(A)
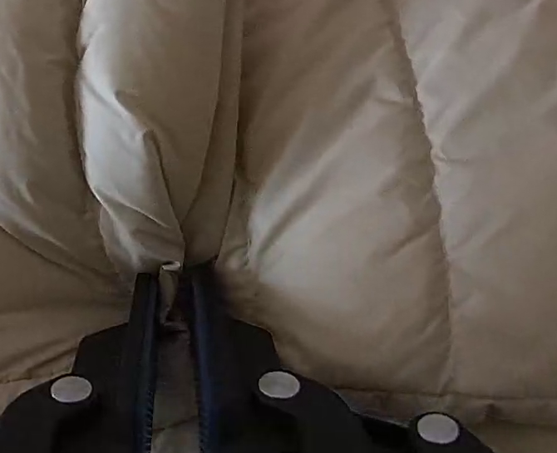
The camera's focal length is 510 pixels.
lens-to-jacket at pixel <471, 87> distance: 11.3 cm.
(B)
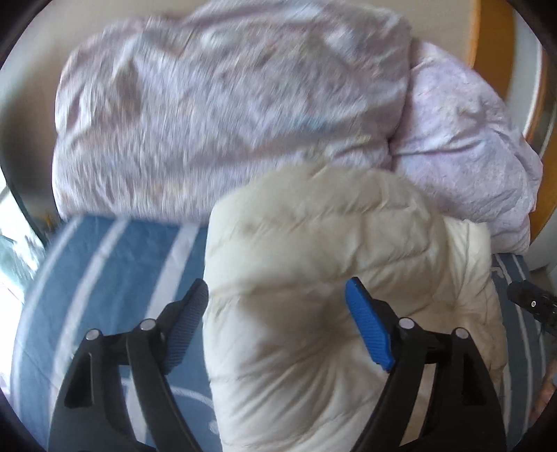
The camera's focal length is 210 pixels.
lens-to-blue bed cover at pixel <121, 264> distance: 24.4 cm.
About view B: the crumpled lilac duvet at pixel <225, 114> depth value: 23.1 cm.
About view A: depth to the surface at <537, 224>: 9.9 cm.
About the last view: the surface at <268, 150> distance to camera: 25.8 cm.
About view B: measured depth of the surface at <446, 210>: 28.2 cm.
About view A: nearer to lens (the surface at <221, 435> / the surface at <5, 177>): The surface at <221, 435>.
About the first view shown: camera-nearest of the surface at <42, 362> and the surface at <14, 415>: The surface at <14, 415>.
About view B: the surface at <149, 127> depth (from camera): 23.5 cm.
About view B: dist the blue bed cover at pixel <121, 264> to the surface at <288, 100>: 30.8 cm.
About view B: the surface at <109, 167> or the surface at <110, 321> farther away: The surface at <109, 167>.
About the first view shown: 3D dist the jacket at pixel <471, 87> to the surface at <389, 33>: 2.4 cm.
